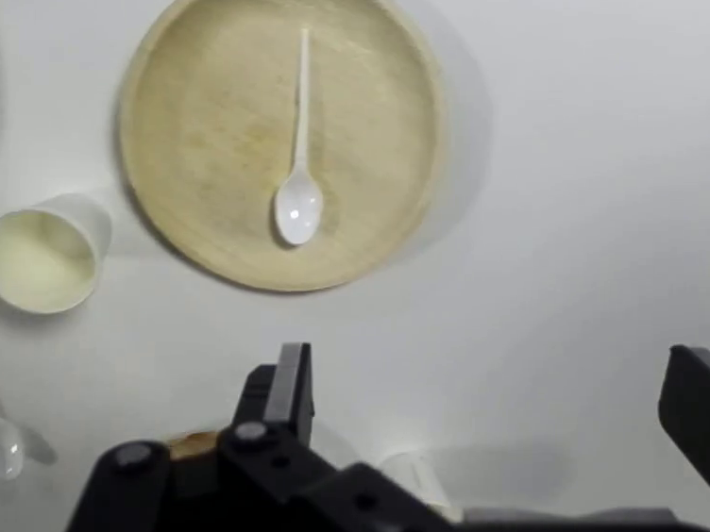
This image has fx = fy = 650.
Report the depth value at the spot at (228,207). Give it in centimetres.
Around 52.9 cm.
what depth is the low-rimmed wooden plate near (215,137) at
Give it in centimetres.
Close to 50.8 cm.
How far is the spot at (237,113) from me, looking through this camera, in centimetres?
Roughly 50.4 cm.
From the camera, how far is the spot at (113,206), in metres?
That's 0.523 m.
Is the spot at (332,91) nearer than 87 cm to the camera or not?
yes
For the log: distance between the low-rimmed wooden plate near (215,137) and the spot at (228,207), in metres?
My estimate is 0.057 m.
